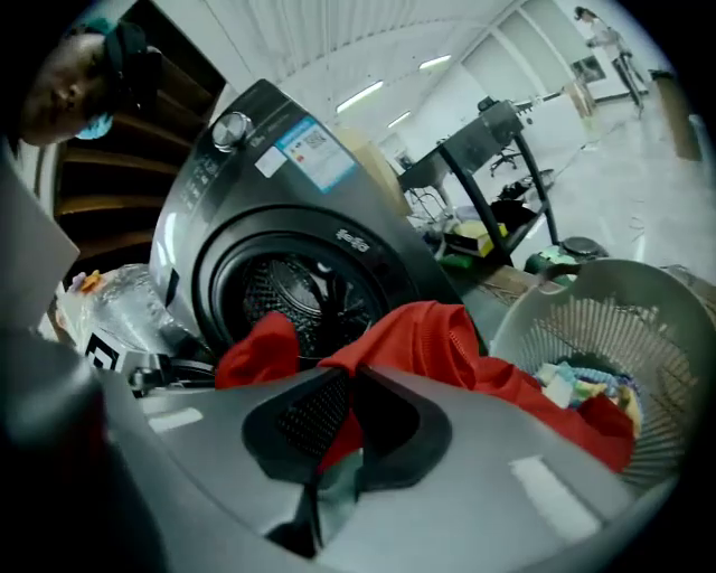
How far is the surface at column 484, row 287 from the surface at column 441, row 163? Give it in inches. 21.5 inches
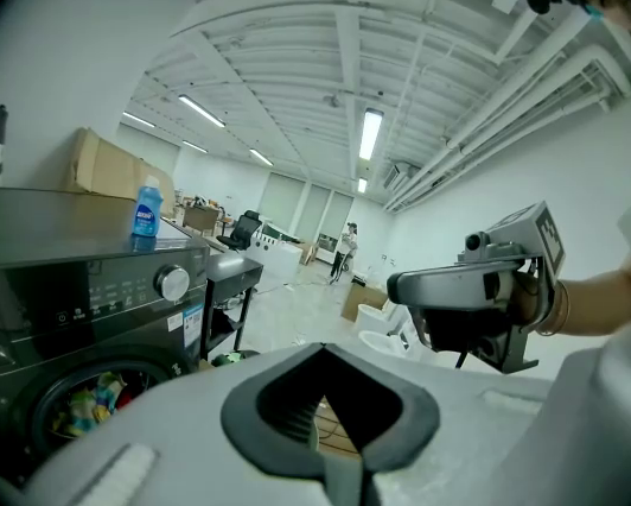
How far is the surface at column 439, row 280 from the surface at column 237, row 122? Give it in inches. 179.1 inches
